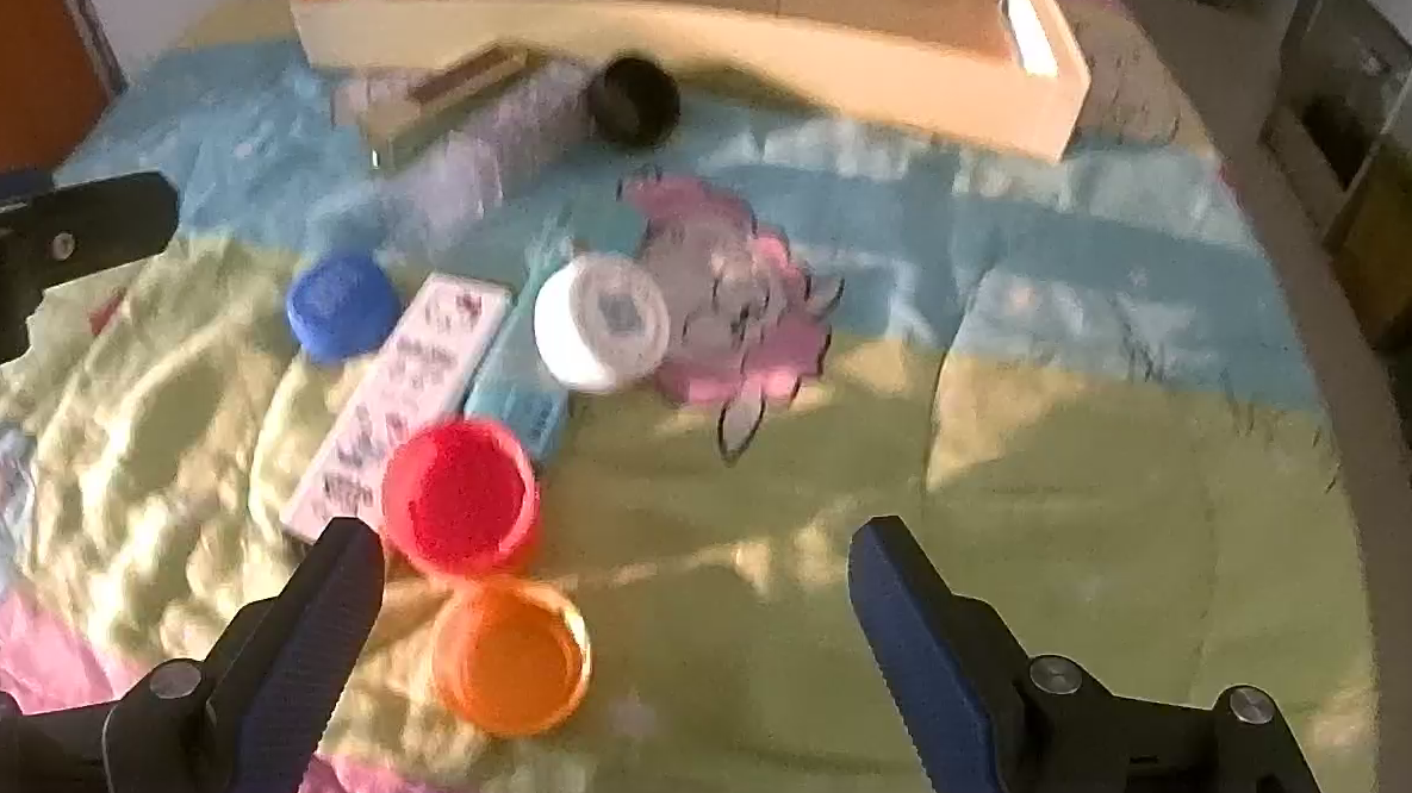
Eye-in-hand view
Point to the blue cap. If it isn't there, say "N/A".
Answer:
(x=341, y=305)
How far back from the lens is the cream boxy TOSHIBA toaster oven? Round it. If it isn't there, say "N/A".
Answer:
N/A
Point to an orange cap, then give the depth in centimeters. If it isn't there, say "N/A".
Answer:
(x=514, y=657), 13 centimeters
